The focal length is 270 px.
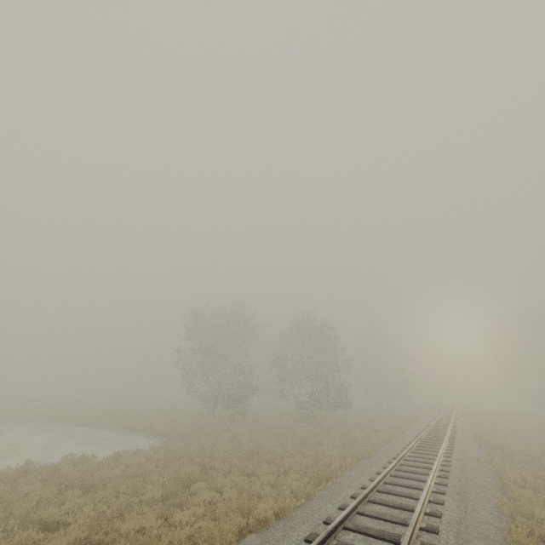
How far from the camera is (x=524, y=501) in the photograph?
9.34m

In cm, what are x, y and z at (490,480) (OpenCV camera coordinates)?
(919, 879, 1151)

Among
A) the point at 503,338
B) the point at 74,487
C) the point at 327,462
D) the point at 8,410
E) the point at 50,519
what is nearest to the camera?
the point at 50,519

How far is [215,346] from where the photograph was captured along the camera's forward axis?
31.6 metres

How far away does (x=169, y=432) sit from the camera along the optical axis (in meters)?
23.8

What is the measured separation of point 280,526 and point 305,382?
24.4 m

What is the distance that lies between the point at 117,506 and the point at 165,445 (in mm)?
10345

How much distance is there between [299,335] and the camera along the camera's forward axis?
3331cm

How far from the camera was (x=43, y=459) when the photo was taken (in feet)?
51.5

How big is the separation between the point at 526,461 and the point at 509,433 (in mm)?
13373

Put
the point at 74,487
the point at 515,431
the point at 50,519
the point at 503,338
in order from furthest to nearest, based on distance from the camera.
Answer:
the point at 503,338, the point at 515,431, the point at 74,487, the point at 50,519

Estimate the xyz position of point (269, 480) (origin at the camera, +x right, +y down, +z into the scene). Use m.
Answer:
(-0.12, 8.43, 11.04)

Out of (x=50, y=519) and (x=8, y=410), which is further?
(x=8, y=410)

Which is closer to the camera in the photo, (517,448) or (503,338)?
(517,448)

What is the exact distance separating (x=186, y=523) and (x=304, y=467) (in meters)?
7.76

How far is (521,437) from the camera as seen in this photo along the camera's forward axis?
22625 millimetres

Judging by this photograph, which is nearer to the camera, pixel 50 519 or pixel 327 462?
pixel 50 519

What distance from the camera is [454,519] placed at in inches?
292
